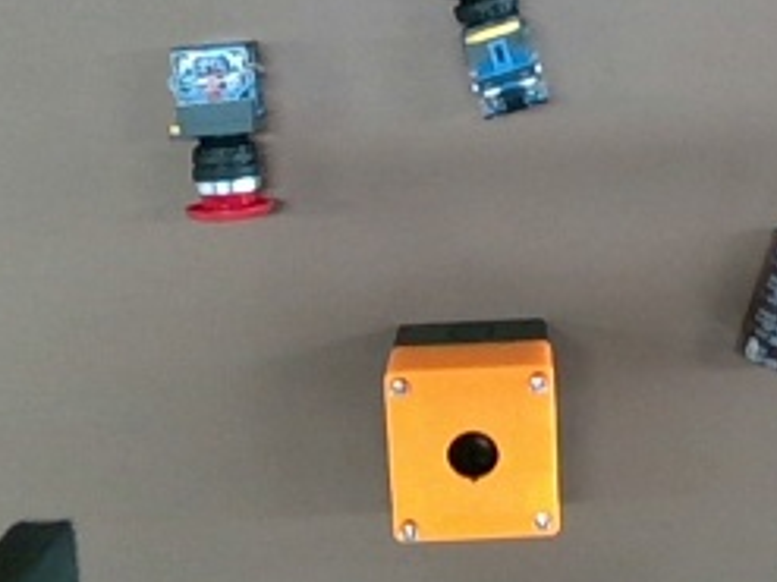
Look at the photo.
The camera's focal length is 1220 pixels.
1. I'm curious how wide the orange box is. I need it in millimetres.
~71 mm
